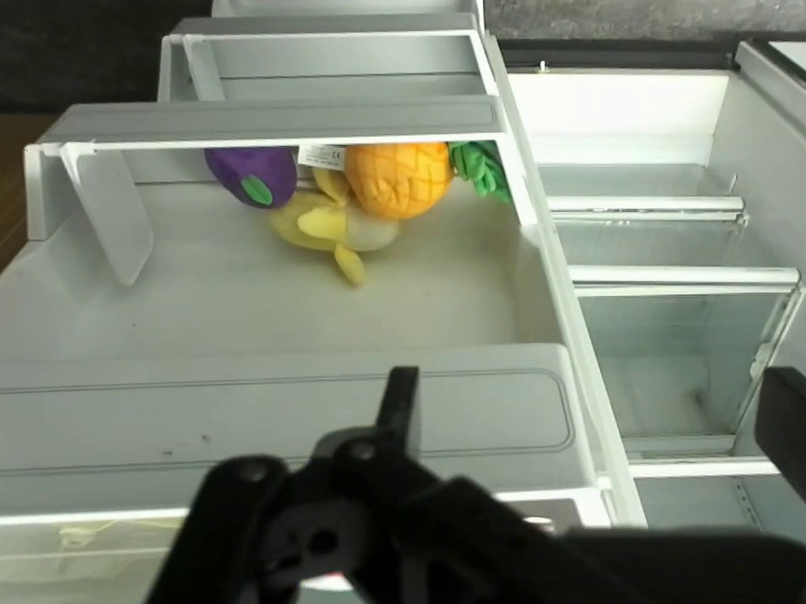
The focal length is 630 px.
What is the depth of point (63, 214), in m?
0.548
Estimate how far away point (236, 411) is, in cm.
28.9
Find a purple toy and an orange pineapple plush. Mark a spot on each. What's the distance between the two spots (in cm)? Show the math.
Purple toy: pixel (257, 174), depth: about 54.8 cm
Orange pineapple plush: pixel (398, 178), depth: about 52.8 cm
Difference in the image plane: about 12.5 cm
Depth difference = 54.8 - 52.8 = 2.0 cm
Distance = sqrt(difference in the image plane^2 + depth difference^2) = sqrt(12.5^2 + 2.0^2) = 12.7 cm
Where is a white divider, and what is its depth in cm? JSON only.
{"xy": [111, 213], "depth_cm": 55.1}
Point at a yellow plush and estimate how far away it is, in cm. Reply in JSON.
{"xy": [334, 221], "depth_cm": 58.7}
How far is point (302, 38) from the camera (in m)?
0.863
